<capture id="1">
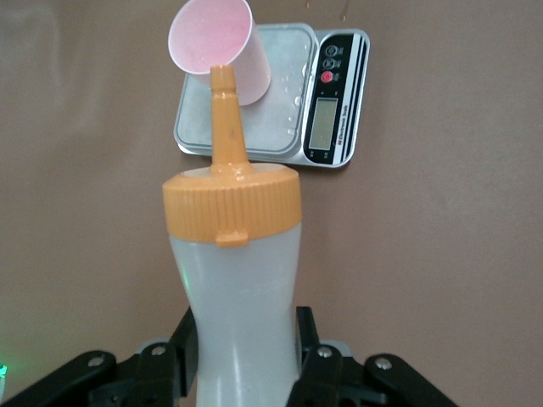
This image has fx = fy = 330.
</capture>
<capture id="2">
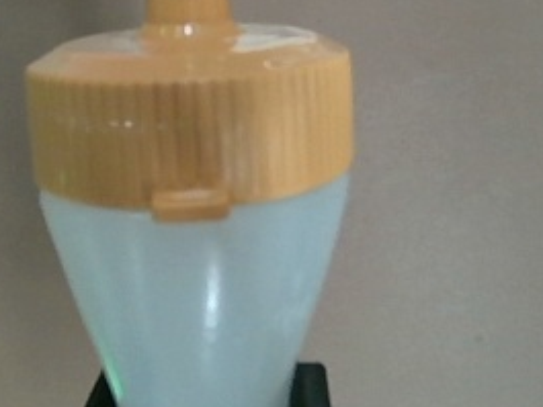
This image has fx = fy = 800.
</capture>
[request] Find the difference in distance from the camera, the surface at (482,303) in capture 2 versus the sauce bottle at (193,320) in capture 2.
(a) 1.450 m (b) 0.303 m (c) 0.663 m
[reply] (b)
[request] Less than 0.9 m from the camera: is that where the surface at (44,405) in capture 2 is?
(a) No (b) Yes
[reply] (b)
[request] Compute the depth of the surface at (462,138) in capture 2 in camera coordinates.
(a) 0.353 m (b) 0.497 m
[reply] (a)
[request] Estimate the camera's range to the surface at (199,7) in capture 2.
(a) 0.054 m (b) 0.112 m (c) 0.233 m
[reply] (b)
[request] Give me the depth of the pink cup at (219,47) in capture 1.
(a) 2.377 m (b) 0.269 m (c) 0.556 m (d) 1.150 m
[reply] (b)
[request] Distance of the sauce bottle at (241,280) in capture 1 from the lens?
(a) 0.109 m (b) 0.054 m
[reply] (a)
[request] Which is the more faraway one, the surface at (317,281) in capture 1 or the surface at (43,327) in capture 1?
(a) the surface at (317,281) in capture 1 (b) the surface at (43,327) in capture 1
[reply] (b)
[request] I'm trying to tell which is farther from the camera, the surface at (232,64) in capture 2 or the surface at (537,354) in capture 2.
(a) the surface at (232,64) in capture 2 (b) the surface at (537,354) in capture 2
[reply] (b)
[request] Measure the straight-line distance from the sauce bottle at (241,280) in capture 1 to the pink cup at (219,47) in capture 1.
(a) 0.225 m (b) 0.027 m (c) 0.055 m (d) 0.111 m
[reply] (a)
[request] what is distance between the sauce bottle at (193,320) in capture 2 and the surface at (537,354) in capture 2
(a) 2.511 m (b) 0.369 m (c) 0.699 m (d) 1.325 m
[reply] (b)
